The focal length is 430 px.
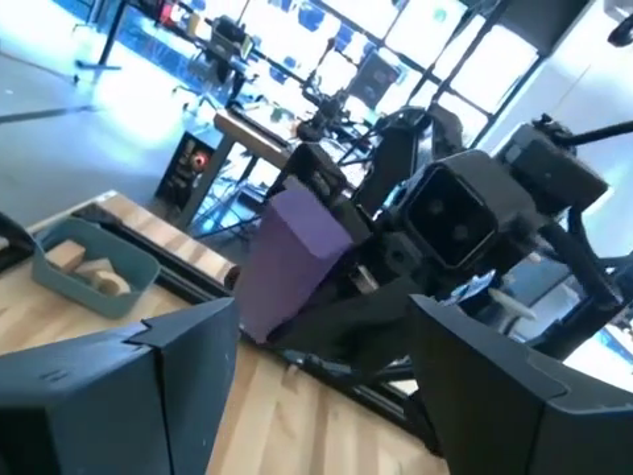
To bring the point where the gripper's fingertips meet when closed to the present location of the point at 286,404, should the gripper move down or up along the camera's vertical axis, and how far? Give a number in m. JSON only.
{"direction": "down", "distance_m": 0.224}

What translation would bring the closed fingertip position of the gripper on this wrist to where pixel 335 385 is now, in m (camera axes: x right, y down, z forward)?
(0.030, 0.228, 0.606)

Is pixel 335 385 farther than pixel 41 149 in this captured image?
No

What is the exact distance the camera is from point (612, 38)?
4.050 metres

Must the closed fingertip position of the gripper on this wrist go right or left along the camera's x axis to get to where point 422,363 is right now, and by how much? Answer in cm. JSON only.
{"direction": "right", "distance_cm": 2.2}

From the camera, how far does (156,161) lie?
3.207 m

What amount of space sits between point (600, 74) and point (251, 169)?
3.308 m

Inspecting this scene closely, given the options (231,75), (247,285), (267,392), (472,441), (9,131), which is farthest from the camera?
(231,75)

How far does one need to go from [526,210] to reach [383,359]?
0.103 meters

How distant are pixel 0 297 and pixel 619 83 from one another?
16.048 ft

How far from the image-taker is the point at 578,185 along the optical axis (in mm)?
258

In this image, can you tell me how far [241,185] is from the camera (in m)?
3.028

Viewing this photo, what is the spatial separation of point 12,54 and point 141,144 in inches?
52.73

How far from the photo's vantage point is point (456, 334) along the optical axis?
82 mm

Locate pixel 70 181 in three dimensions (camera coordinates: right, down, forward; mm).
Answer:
(-1416, -323, 2345)

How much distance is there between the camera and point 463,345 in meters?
0.078

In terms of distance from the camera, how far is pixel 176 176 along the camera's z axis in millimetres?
2628

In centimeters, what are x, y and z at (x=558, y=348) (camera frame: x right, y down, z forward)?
(35.7, 16.5, 65.9)

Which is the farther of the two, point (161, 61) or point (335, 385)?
point (161, 61)

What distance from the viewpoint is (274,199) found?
131mm

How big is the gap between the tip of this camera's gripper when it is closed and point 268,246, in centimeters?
4.2

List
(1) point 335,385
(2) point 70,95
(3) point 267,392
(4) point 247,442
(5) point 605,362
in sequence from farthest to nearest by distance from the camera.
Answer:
1. (5) point 605,362
2. (2) point 70,95
3. (1) point 335,385
4. (3) point 267,392
5. (4) point 247,442

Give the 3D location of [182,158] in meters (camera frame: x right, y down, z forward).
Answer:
(-0.835, -0.488, 2.604)

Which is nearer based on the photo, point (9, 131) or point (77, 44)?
point (9, 131)

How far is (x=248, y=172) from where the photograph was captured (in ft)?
10.291

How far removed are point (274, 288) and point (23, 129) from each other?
303.9 cm

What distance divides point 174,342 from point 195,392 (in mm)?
10
